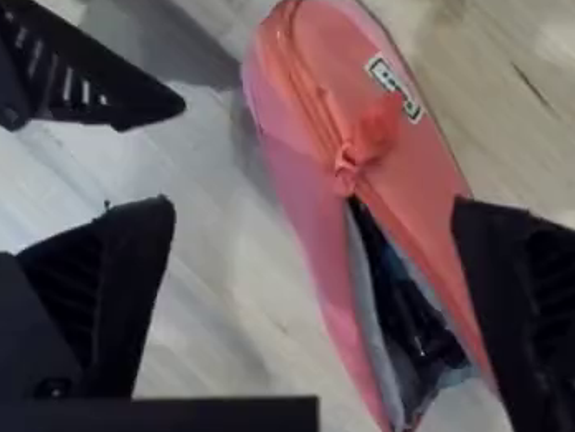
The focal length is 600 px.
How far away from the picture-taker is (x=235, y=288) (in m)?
0.39

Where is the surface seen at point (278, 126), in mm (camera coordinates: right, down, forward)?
(-4, -40, 268)

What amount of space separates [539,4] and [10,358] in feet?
0.95

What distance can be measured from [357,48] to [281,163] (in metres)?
0.07

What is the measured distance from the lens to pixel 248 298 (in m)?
0.39

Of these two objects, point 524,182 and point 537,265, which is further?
point 524,182

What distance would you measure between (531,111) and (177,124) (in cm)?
20.1

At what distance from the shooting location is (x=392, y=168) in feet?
0.88

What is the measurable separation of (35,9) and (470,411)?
1.110ft

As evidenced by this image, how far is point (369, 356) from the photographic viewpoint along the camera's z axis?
0.30 meters

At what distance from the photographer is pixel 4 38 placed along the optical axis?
220mm

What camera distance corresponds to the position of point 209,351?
41.4 centimetres

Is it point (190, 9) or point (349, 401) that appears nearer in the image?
point (190, 9)

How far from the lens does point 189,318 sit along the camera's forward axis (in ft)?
1.34

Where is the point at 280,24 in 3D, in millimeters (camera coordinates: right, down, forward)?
(-3, -84, 260)

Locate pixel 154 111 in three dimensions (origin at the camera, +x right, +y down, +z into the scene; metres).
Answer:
(-0.055, -0.043, 0.249)

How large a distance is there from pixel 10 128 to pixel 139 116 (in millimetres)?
48

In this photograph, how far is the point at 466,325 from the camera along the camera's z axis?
0.928ft

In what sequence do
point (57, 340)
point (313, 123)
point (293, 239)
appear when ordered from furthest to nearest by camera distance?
1. point (293, 239)
2. point (313, 123)
3. point (57, 340)

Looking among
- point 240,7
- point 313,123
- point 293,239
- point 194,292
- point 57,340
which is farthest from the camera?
point 194,292

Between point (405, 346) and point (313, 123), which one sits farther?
point (405, 346)

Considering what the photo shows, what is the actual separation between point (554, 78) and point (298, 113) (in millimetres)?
152

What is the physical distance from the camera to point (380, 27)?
1.025 feet
